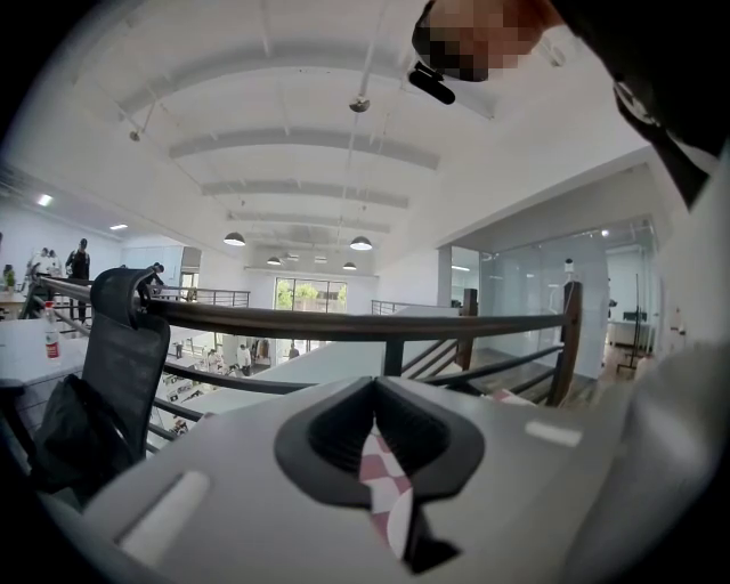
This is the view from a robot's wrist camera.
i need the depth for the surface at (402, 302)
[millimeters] 4697
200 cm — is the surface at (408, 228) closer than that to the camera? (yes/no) No.
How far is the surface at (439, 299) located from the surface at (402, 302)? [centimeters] 148
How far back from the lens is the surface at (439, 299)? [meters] 3.31
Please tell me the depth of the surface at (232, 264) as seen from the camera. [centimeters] 465
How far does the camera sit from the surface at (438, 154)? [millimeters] 2490
